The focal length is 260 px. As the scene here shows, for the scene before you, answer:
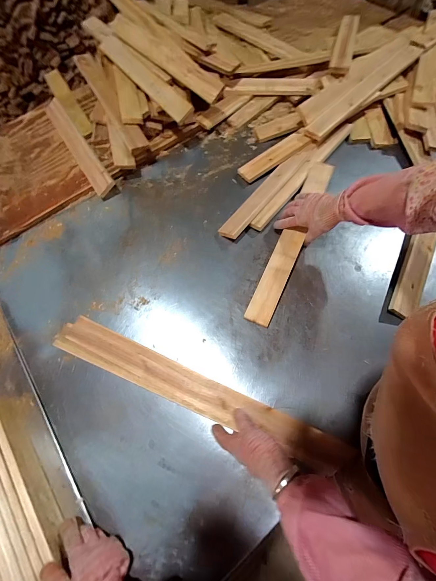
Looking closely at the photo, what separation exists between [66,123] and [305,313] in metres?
0.969

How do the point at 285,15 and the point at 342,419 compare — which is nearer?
the point at 342,419

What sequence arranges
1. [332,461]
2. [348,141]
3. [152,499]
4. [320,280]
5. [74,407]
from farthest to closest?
[348,141] → [320,280] → [74,407] → [152,499] → [332,461]

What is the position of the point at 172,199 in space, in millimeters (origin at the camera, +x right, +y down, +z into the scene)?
(-135, -268, 760)

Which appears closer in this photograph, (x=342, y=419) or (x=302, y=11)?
(x=342, y=419)

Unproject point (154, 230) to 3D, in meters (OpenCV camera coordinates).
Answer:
(-0.178, -0.168, 0.724)

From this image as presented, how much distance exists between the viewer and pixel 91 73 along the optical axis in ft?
2.733

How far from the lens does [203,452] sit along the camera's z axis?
20.18 inches

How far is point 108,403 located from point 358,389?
52.9cm

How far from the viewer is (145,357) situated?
0.548 meters

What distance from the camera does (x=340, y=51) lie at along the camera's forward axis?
849 millimetres

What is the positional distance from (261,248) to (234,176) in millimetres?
259

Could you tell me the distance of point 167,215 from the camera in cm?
73.9

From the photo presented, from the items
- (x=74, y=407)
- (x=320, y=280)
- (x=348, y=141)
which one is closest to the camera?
(x=74, y=407)

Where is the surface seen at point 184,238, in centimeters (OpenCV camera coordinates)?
(-9.0, -14.2, 70.4)

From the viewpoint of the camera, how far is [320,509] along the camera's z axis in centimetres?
34.4

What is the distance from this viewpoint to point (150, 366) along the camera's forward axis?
53.8 centimetres

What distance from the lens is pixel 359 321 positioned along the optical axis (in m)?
0.585

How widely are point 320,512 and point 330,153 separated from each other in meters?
0.803

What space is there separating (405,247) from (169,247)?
0.599m

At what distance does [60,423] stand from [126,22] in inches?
48.31

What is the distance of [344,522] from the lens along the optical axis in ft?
1.067

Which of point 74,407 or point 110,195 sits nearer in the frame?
point 74,407
